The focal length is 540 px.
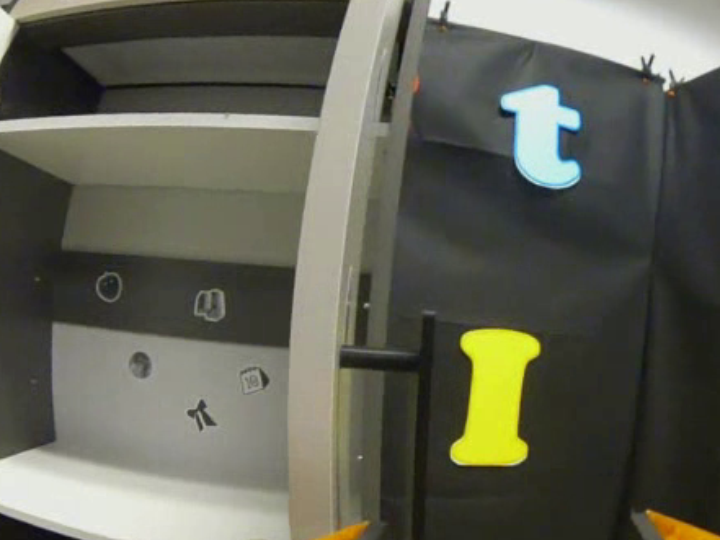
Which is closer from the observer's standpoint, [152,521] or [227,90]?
[152,521]

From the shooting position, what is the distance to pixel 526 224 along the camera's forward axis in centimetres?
99.2

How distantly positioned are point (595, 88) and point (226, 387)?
103.6 centimetres

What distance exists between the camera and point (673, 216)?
0.973m

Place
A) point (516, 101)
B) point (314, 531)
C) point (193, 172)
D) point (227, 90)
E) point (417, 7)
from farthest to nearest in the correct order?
point (516, 101), point (227, 90), point (193, 172), point (417, 7), point (314, 531)

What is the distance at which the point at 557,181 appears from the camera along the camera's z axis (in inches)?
39.32

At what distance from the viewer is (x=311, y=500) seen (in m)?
0.160

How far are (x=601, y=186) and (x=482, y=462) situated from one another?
69.9cm

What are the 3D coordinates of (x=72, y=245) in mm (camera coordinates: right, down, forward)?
(-447, -45, 715)

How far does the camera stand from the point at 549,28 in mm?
1232

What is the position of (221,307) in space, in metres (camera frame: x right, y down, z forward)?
(-0.192, 0.055, 0.696)

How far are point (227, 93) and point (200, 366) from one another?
44.3 centimetres

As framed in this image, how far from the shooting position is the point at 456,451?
3.115 ft

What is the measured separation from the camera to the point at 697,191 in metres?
0.918

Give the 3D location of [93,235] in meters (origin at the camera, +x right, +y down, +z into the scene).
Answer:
(-0.406, -0.060, 0.714)

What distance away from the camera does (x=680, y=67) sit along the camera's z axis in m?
1.115

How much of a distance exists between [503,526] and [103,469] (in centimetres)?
77.9

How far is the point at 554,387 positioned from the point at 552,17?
3.755 ft

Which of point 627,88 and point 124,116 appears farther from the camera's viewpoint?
point 627,88

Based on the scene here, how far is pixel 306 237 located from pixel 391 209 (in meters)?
0.245

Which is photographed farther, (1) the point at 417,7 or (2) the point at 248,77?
(2) the point at 248,77

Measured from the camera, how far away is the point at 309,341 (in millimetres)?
167

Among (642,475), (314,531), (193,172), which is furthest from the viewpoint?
(642,475)
